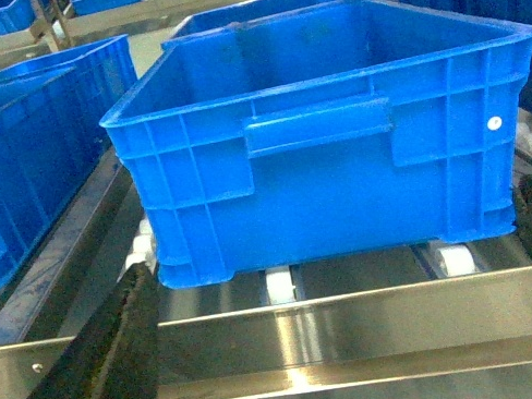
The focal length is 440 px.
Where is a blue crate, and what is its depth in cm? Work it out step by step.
Position in the image: (273, 141)
Endpoints: (128, 167), (516, 103)
Size in pixels = √((516 - 128)² + (167 - 103)²) = 393 px
True size ≈ 29.8 cm
Distance from the camera = focal length × true size / size in pixels = 440 × 29.8 / 393 = 33.4 cm
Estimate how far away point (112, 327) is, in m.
0.078
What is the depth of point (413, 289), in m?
0.326
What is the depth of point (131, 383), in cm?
7.8
